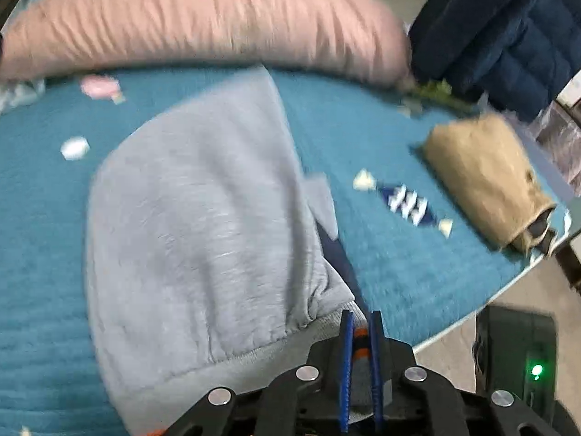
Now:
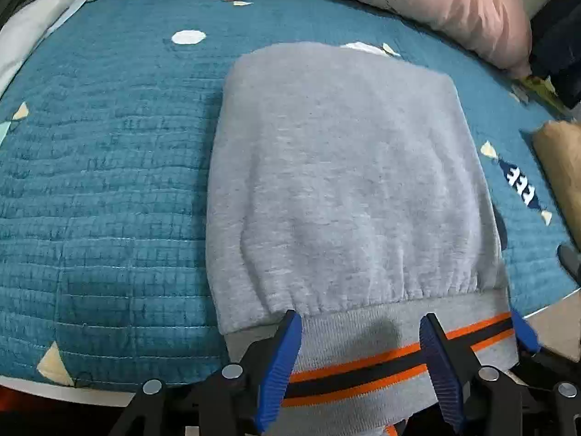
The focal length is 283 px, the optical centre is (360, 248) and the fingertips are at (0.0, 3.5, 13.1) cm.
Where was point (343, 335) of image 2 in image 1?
[165, 405]
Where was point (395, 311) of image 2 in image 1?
[204, 374]
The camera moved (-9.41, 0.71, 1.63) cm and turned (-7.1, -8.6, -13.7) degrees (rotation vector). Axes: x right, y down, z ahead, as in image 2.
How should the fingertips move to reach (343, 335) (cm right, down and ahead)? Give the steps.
Match in image 1: (165, 405)
Lens distortion: too large to triangulate
Depth by eye: about 13.1 cm
Right of the camera: about -0.8 cm
Down from the camera: about 4.2 cm
Offset = (right, down, depth) - fingertips = (-0.8, 4.2, 13.1) - (0.0, 3.5, 13.1) = (-0.8, 0.7, 0.0) cm
Between the fingers? yes
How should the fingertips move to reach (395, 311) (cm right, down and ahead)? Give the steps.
Match in image 1: (204, 374)
Lens distortion: too large to triangulate
Depth by eye: about 14.1 cm
Right of the camera = (x - centre x) * depth / focal length = (395 - 360) * 14.1 / 283 = 1.7 cm
Down from the camera = (y - centre y) * depth / focal length = (311 - 248) * 14.1 / 283 = 3.1 cm
Offset = (right, down, depth) - fingertips = (1.7, 3.1, 14.1) - (0.0, 3.5, 13.1) = (1.7, -0.4, 1.0) cm
Between the fingers? maybe
